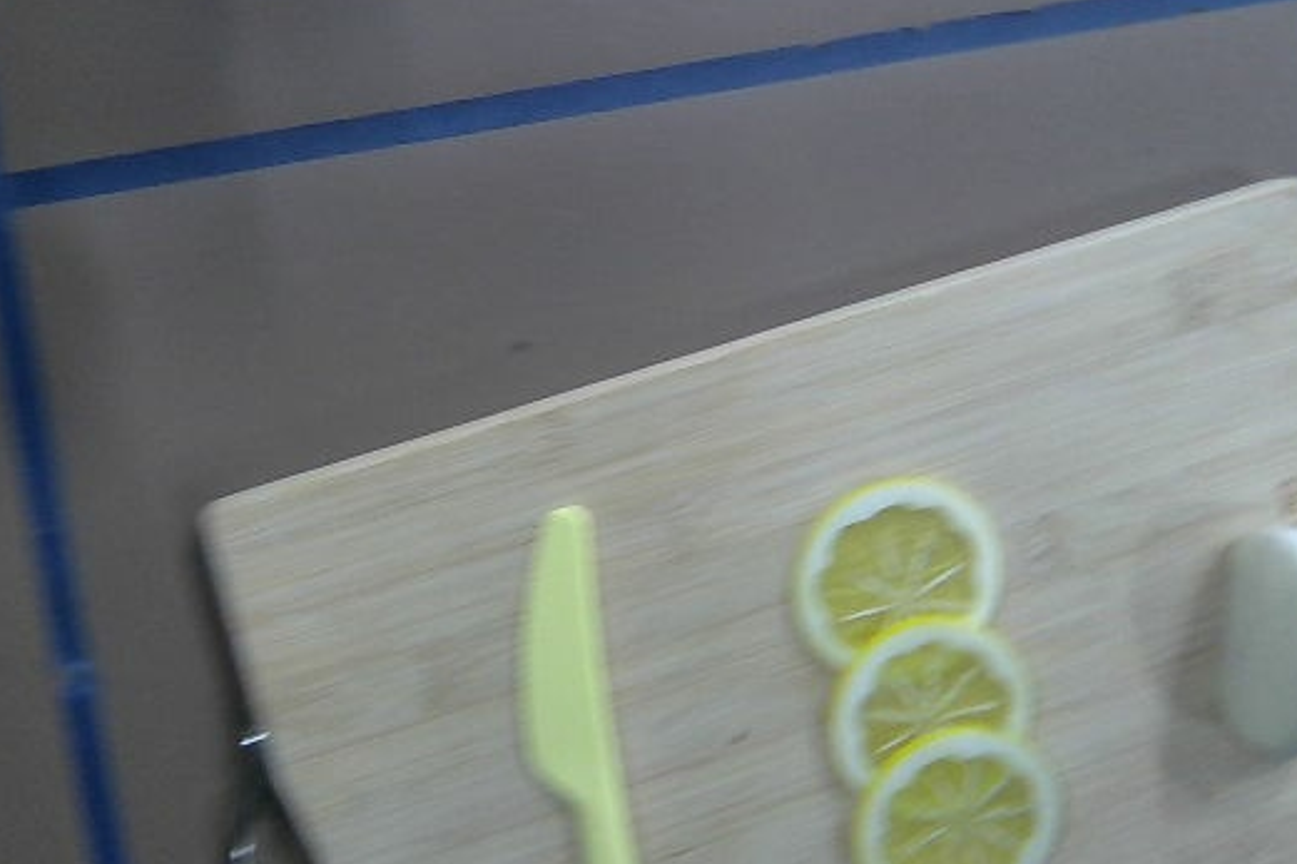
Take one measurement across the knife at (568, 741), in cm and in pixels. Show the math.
True size ≈ 2.6 cm
Opposite edges: (523, 749), (617, 734)
Apparent size = √((617 − 523)² + (749 − 734)²) = 95 px
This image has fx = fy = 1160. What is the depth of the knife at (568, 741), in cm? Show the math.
Depth = focal length × true size ÷ apparent size = 1160 × 2.6 ÷ 95 = 31.7 cm
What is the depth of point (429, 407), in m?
0.329
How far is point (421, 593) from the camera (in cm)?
31.7
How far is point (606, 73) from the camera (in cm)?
33.3
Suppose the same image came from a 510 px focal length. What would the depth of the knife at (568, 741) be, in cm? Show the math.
Depth = focal length × true size ÷ apparent size = 510 × 2.6 ÷ 95 = 14.0 cm
